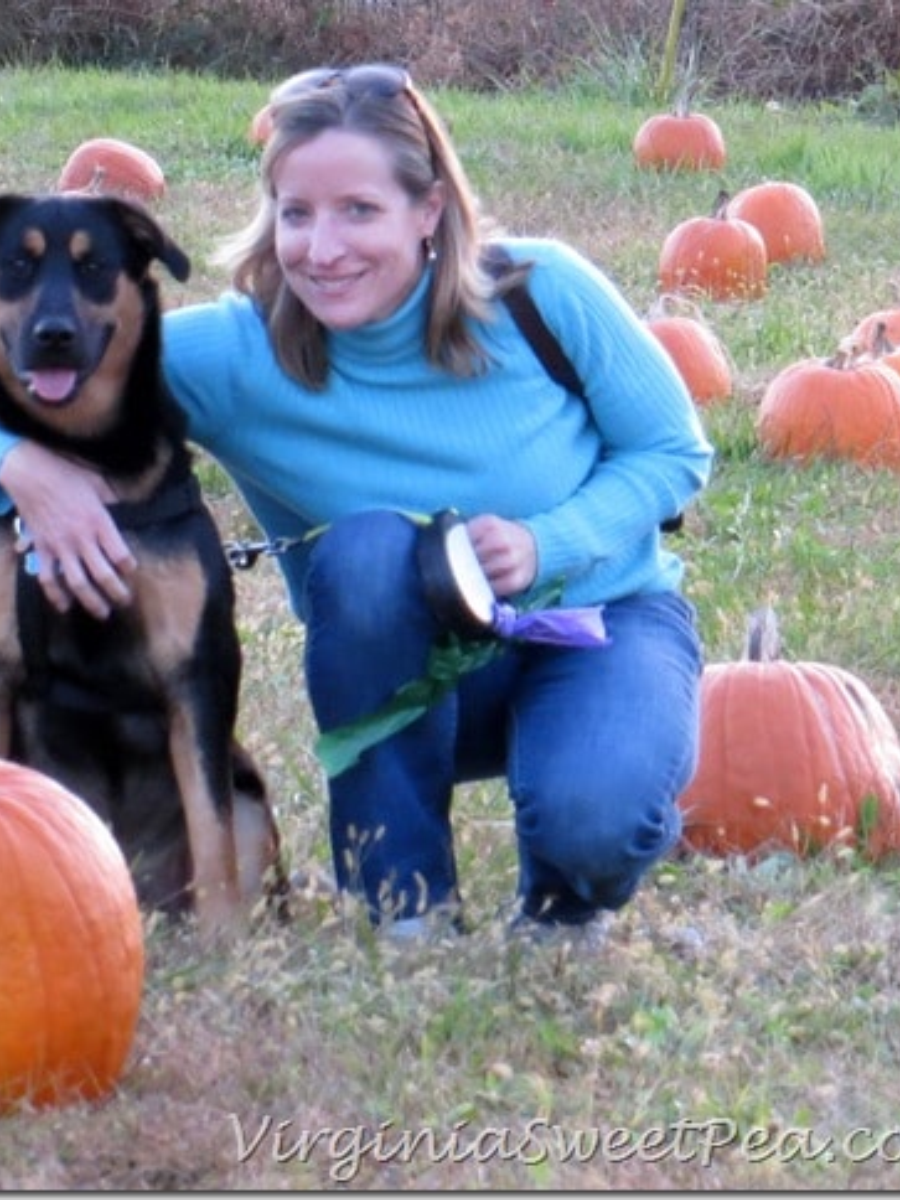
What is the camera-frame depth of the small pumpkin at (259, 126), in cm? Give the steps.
Edges: (269, 104), (255, 146)
Physical span parallel to the image plane ≈ 23.3 cm
Apparent span = √((269 - 255)² + (146 - 104)²) = 44 px
Focal length ≈ 2600 px
Distance = focal length · physical span / apparent span = 2600 · 23.3 / 44 = 1376.8 cm
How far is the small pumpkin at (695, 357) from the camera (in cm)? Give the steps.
Edges: (660, 295), (726, 401)
Physical span parallel to the image plane ≈ 41.2 cm
Apparent span = √((726 - 660)² + (401 - 295)²) = 125 px
Distance = focal length · physical span / apparent span = 2600 · 41.2 / 125 = 857.0 cm
